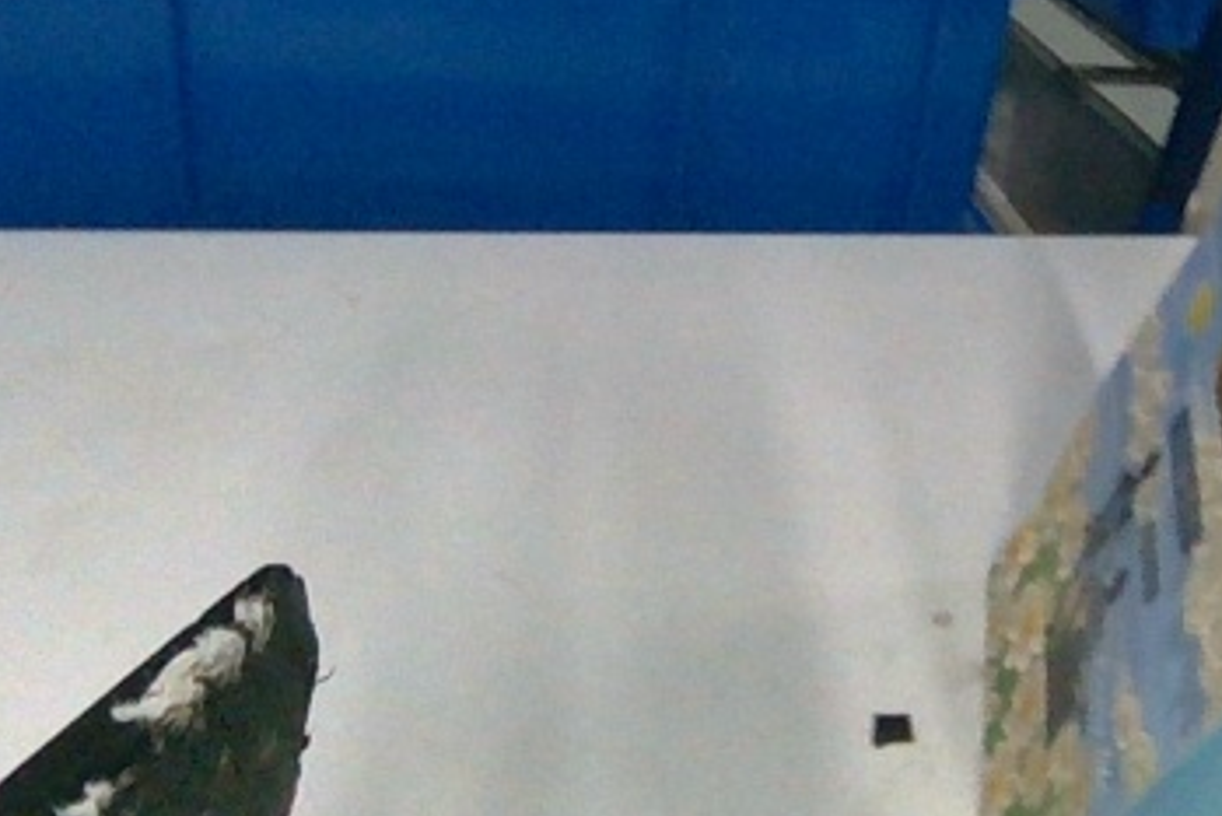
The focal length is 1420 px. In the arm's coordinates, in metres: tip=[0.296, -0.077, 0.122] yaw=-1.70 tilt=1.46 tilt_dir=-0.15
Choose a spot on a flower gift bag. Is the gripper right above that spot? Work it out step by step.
Flower gift bag: at (1185, 593)
Going straight down, the gripper lands: below the picture
Error right in the picture ≈ 0.083 m
Error up in the picture ≈ 0.112 m
Picture right, in the arm's axes = (cos(yaw), sin(yaw)) = (cos(-1.70), sin(-1.70)) = (-0.129, -0.992)
Picture up, in the arm's axes = (-sin(yaw), cos(yaw)) = (0.992, -0.129)
Move = error right × picture right + error up × picture up = 0.083 × (-0.129, -0.992) + 0.112 × (0.992, -0.129) = (0.100, -0.097) m
Goal = tip + move = (0.296, -0.077) + (0.100, -0.097) = (0.396, -0.174) m
Distance to move = √(0.100² + (-0.097)²) = 0.139 m
Lined up (within 0.02 m)? 0.139 ≥ 0.02, so no
